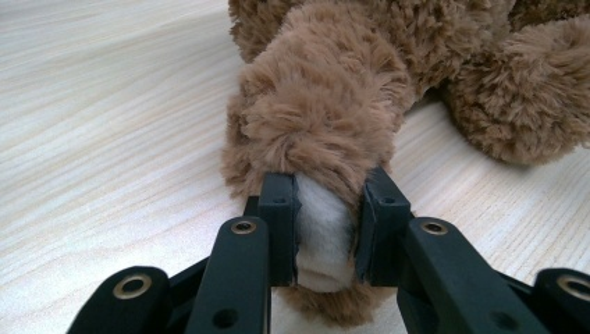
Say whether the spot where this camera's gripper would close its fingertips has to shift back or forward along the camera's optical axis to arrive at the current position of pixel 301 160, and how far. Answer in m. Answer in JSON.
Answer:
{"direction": "back", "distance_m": 0.025}

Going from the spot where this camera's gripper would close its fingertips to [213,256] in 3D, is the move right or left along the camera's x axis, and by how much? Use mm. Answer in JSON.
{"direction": "left", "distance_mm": 26}

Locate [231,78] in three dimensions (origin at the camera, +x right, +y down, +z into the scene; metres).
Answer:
(-0.042, -0.059, 0.201)

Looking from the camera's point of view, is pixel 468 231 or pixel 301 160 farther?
pixel 468 231

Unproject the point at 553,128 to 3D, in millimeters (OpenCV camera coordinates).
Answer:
(122, -18, 141)

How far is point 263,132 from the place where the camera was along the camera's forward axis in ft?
0.31

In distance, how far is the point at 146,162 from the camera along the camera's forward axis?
0.15 m

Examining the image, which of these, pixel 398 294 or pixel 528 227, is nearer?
pixel 398 294

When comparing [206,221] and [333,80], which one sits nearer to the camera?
[333,80]

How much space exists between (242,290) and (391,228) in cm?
4.1

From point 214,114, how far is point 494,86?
5.99 inches

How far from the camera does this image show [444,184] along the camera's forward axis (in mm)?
148

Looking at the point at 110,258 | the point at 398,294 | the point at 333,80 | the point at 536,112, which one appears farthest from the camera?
the point at 536,112

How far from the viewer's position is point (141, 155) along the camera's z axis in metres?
0.16

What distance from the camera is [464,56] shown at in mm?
160

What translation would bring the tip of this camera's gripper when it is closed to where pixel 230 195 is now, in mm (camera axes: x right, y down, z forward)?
(-39, 6, 26)

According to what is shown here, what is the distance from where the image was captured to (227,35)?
24.0 cm

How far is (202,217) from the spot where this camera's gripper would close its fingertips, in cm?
5.6

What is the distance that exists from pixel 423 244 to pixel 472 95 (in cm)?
13.4

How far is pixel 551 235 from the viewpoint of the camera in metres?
0.13

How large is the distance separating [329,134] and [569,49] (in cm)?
13.6

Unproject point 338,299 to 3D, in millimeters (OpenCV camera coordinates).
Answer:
(13, 40, 90)

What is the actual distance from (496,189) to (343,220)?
10.5 centimetres

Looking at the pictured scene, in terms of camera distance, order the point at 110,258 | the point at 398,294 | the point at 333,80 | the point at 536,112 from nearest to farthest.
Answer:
the point at 398,294, the point at 333,80, the point at 110,258, the point at 536,112

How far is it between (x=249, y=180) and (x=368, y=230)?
4.5 cm

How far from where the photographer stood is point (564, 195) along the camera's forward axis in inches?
5.71

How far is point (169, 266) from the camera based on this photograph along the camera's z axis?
11.8 cm
